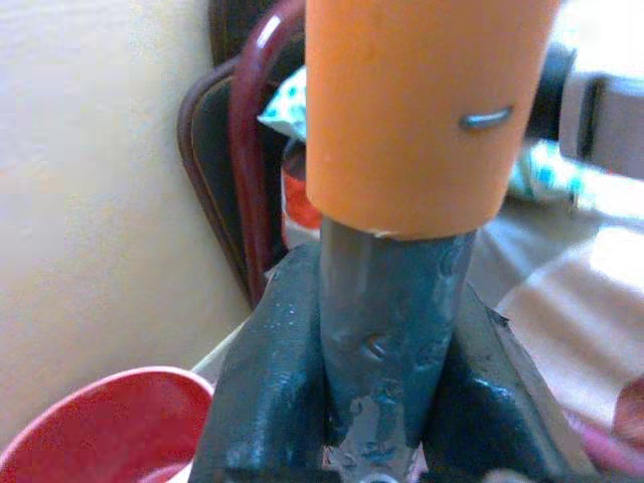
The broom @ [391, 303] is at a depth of 5.4 cm.
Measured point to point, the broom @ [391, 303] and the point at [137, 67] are 60.7 cm apart.
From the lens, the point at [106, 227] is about 61.6 cm away.
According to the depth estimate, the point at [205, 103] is 53.4 cm from the camera.
